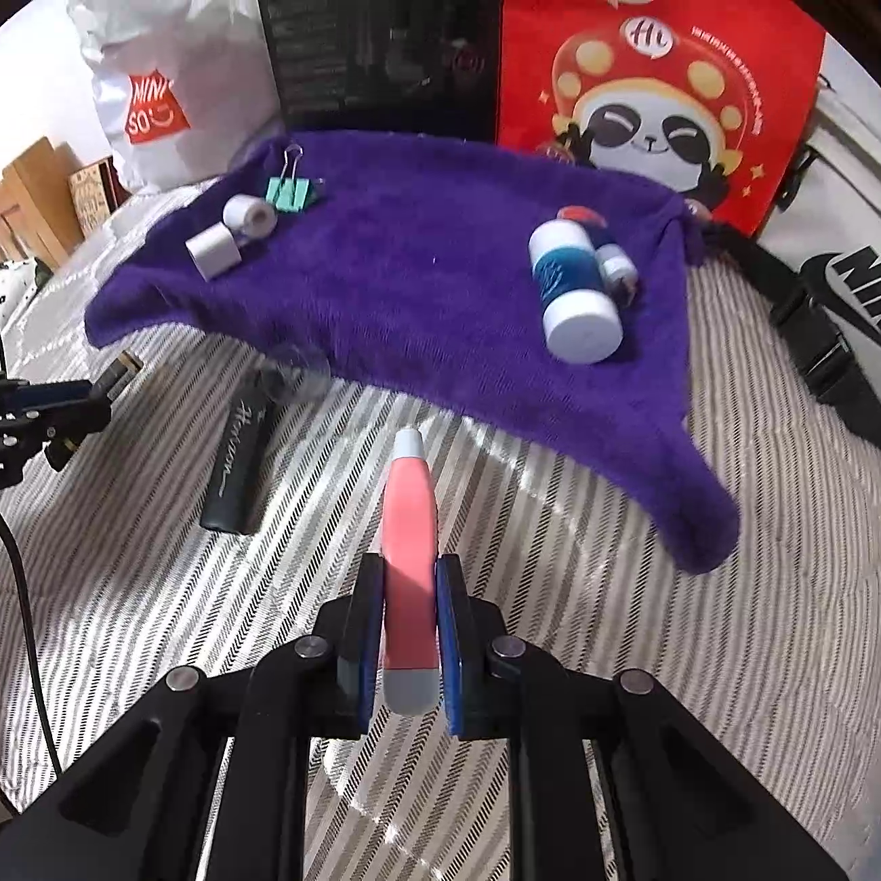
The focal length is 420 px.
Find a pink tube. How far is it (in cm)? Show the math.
Location: (410, 530)
Endpoints: (386, 572), (434, 571)
Size in the image = √((434 − 386)² + (572 − 571)²) = 48 px
True size ≈ 1.4 cm
Distance = focal length × true size ÷ size in the image = 420 × 1.4 ÷ 48 = 12.2 cm
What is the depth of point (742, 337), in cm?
19.9
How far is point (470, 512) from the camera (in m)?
0.163
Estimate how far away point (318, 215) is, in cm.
26.0
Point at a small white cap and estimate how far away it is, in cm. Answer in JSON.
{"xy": [583, 331], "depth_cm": 16.7}
